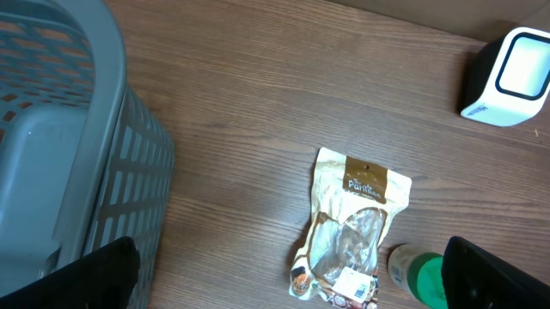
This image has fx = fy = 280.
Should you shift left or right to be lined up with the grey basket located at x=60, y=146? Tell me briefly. Should be left.
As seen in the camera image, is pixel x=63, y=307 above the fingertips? No.
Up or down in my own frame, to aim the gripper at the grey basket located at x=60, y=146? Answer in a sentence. Go down.
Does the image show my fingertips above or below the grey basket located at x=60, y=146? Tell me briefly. The fingertips appear below the grey basket located at x=60, y=146 in the image.
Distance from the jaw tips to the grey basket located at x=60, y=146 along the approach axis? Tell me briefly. Close to 300 mm.
